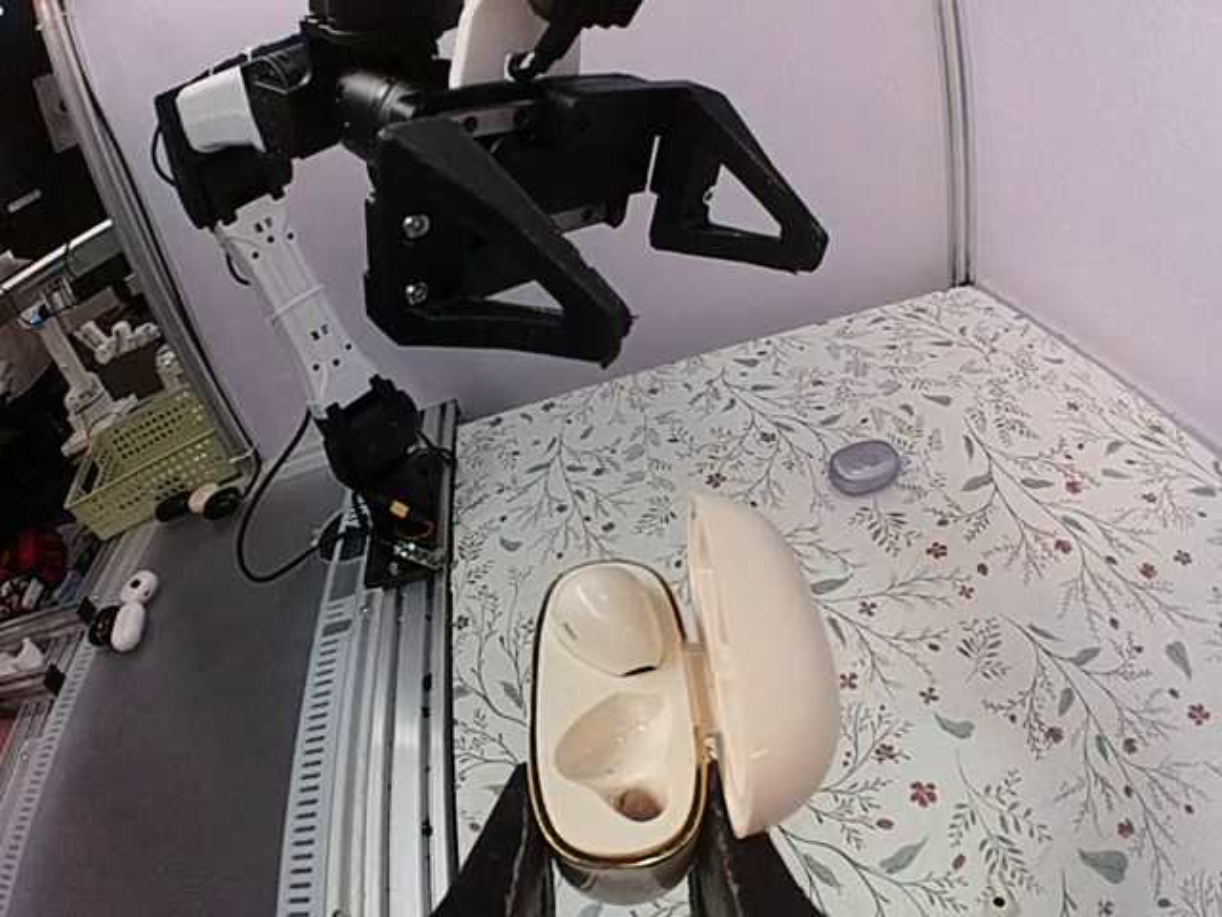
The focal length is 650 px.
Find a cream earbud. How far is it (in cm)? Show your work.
Pixel: (608, 629)
Edges: (557, 633), (653, 609)
Size in the image = √((653 - 557)² + (633 - 609)²) = 99 px
Actual size ≈ 1.4 cm
Distance from the camera = focal length · actual size / size in the image = 650 · 1.4 / 99 = 9.2 cm
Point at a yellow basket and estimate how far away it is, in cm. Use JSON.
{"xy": [188, 457], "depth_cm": 77.3}
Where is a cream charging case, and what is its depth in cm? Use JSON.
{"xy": [621, 744], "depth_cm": 8.0}
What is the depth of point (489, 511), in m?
0.618
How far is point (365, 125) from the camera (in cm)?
22.9
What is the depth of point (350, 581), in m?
0.575
